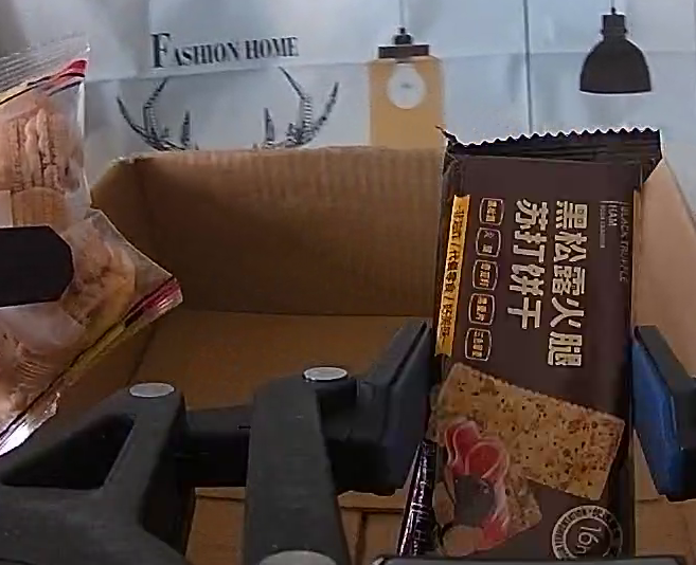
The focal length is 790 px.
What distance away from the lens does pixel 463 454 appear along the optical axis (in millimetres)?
131

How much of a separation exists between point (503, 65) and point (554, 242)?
0.486 metres

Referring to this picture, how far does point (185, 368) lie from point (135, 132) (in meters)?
0.315

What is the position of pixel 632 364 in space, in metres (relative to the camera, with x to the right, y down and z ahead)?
(0.048, 0.015, 0.129)

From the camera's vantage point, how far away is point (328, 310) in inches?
17.66

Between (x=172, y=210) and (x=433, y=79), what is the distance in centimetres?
27.8

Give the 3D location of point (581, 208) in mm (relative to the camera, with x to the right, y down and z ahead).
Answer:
(45, -14, 147)

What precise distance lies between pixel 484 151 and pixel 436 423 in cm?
5.8

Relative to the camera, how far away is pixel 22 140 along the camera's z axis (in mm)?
200

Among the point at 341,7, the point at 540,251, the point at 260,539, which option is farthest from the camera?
the point at 341,7

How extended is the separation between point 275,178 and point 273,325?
0.091 m

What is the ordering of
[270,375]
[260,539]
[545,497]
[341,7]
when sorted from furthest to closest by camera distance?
[341,7], [270,375], [545,497], [260,539]

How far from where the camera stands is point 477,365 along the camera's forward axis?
138 mm

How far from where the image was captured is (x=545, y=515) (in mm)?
123

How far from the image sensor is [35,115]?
203mm

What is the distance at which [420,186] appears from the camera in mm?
392

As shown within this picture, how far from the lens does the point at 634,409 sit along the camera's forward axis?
12.5 centimetres

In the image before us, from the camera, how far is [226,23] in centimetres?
63.7

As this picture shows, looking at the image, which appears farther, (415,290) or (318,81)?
(318,81)

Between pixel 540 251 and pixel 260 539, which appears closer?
pixel 260 539

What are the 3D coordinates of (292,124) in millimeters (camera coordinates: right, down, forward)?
(-48, -130, 653)

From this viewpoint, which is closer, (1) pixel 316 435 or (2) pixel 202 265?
(1) pixel 316 435

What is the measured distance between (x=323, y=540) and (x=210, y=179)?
1.162 ft
